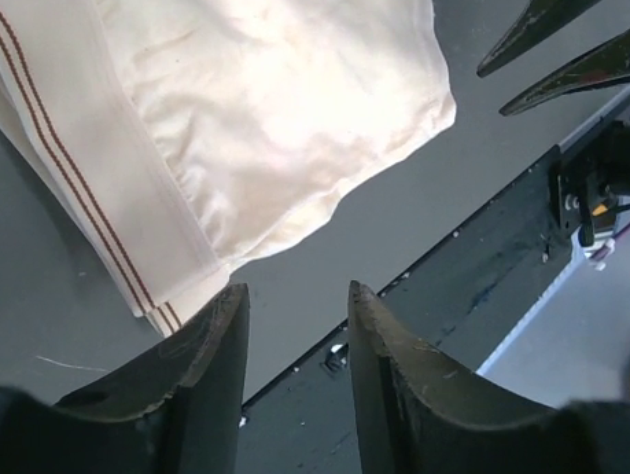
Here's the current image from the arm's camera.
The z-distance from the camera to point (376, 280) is 30.9 cm.
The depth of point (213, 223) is 22.4 cm.
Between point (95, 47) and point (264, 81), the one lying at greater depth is point (264, 81).
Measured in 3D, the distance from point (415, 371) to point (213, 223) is 15.3 cm.
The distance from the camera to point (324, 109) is 25.5 cm.
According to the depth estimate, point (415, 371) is 8.5 cm from the camera.
